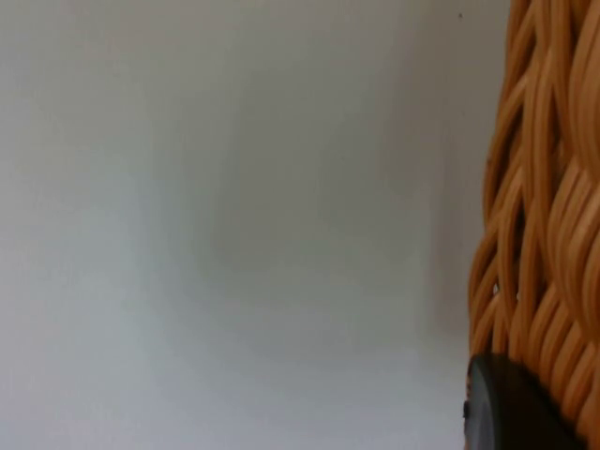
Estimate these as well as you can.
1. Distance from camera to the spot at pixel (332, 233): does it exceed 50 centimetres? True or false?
False.
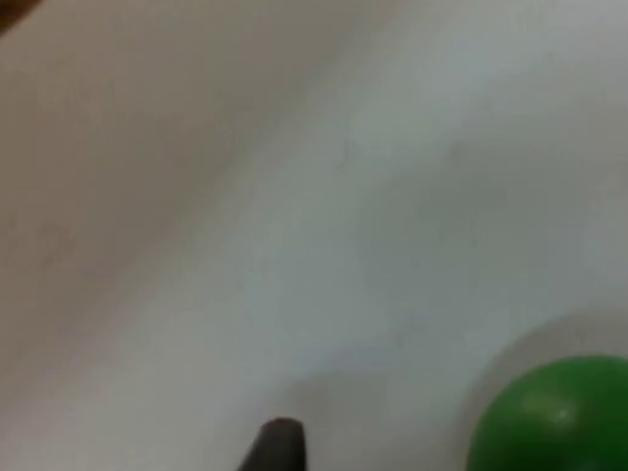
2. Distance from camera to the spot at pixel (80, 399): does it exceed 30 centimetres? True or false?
False.
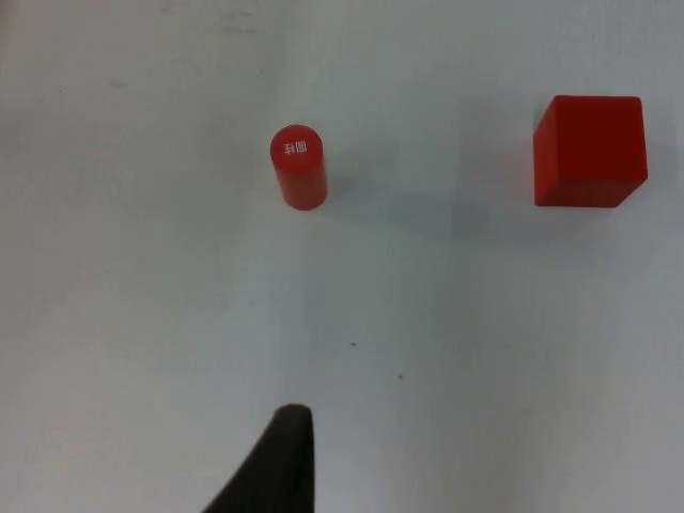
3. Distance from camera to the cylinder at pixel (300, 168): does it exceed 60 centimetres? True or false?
False.
